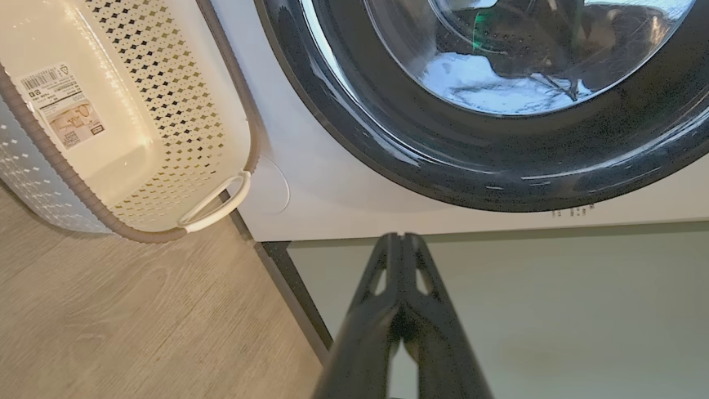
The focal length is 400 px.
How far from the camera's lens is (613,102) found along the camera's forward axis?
34.5cm

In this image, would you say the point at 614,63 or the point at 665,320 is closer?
the point at 614,63

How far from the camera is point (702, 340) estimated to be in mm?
446

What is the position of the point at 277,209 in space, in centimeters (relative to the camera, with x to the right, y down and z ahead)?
(-10.9, 1.5, 59.3)

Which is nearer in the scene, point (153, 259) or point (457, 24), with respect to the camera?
point (457, 24)

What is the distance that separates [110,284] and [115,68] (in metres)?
0.253

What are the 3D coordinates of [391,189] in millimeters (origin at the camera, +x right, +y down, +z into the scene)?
(46, -12, 492)

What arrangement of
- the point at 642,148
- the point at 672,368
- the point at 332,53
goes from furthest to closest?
the point at 672,368 → the point at 332,53 → the point at 642,148

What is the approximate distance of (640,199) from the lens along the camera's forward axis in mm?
377

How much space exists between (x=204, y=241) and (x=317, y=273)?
171mm

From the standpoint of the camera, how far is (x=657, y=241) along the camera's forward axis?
0.396 m

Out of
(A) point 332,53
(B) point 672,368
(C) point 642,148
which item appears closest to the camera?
(C) point 642,148

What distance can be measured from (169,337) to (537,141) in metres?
0.505

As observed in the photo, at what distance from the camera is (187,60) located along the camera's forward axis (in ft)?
1.577

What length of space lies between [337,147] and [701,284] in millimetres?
448

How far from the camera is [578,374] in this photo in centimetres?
56.5

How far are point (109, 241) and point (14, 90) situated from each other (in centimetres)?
23.6

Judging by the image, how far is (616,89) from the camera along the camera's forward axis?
0.342 metres

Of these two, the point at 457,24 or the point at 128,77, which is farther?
the point at 128,77

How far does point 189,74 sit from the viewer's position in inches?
19.30

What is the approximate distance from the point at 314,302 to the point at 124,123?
0.386 metres

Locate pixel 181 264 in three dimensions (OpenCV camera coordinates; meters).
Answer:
(-0.230, 0.087, 0.567)

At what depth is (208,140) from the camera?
1.676 feet
